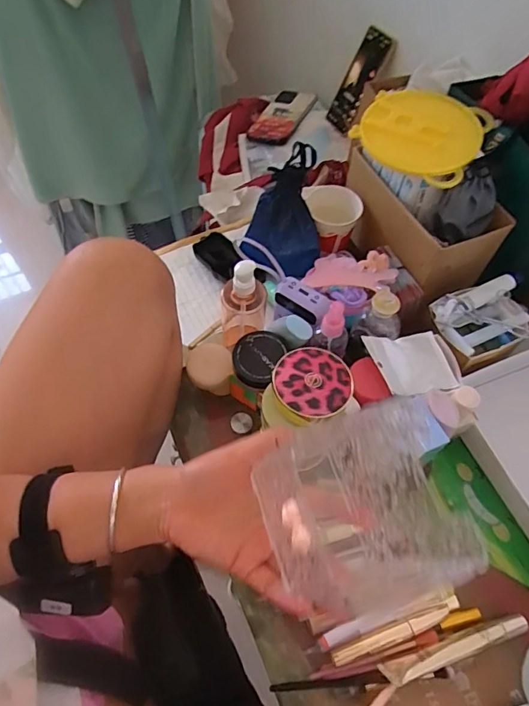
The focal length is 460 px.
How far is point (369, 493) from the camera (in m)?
0.263
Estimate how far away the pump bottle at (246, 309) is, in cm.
52.5
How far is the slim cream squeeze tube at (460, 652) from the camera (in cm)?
41.3
